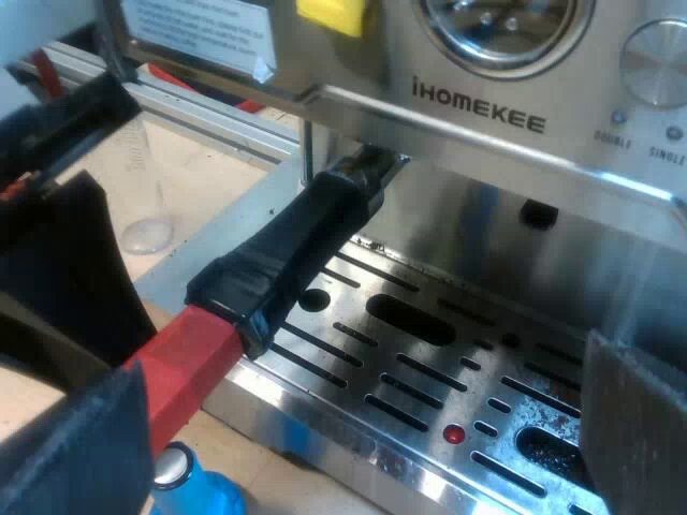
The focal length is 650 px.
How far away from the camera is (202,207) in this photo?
0.54 meters

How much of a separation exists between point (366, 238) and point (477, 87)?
0.25 m

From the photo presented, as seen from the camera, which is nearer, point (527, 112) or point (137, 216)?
point (527, 112)

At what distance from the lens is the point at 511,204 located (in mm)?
343

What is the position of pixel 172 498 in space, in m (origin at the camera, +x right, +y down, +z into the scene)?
(-0.082, 0.105, 0.302)

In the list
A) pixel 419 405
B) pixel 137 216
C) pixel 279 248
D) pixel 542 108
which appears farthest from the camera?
pixel 137 216

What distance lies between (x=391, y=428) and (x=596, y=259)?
13.5 cm

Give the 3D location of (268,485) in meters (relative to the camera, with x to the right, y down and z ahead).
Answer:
(-0.046, 0.118, 0.360)

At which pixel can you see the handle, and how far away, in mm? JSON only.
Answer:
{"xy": [288, 255], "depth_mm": 232}

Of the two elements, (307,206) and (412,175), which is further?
(412,175)

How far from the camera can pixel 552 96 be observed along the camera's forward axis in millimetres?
167

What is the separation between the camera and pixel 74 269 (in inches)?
7.40

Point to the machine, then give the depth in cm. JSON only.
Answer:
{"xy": [483, 118], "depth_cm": 18.1}

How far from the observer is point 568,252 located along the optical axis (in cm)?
34.3

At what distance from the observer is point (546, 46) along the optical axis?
160 mm

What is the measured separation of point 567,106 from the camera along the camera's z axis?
0.17 m

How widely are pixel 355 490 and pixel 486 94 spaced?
242 millimetres

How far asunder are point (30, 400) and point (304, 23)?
0.32m

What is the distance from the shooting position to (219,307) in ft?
0.69
